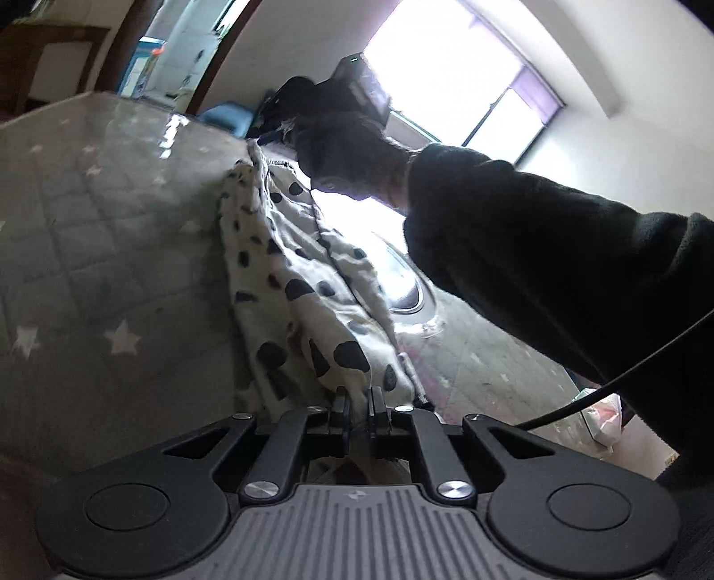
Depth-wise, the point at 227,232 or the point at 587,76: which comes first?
The point at 227,232
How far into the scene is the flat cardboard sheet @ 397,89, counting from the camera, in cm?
No flat cardboard sheet in this image
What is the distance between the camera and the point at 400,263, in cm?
54.0 cm
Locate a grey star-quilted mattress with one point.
89,250
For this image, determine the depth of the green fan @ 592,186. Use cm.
Not in this picture
